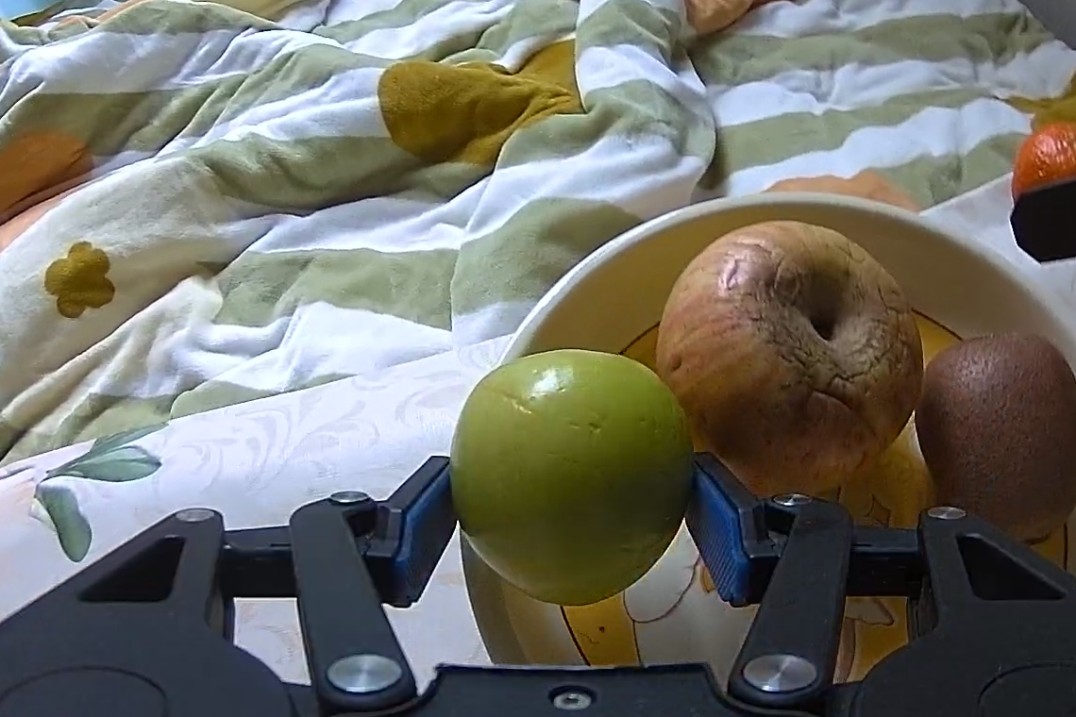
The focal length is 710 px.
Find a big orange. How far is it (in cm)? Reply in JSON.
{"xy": [1057, 152], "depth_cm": 13.8}
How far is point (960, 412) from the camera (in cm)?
16.0
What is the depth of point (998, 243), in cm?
25.4
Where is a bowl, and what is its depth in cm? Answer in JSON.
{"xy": [963, 288], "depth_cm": 20.2}
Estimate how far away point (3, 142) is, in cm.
50.7
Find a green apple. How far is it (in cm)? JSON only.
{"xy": [570, 445], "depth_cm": 11.7}
